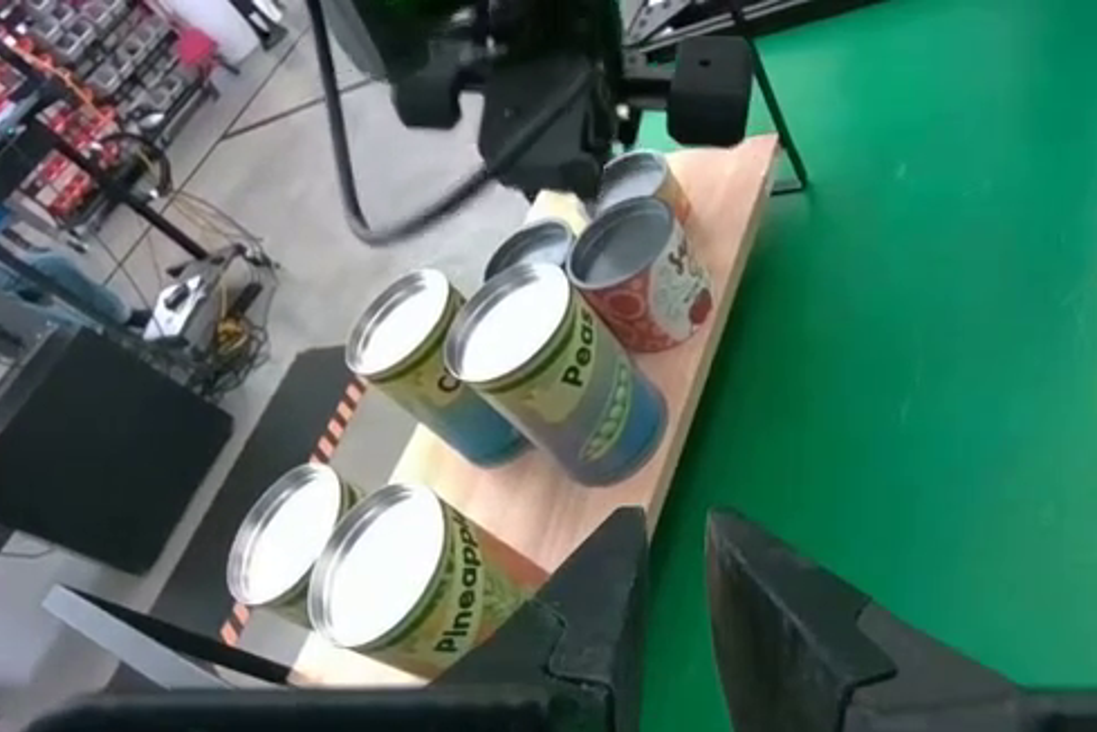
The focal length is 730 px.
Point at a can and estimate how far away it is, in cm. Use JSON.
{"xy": [537, 355], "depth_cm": 30.1}
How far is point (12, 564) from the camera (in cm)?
275.8
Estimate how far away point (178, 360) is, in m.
2.847
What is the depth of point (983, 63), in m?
0.464
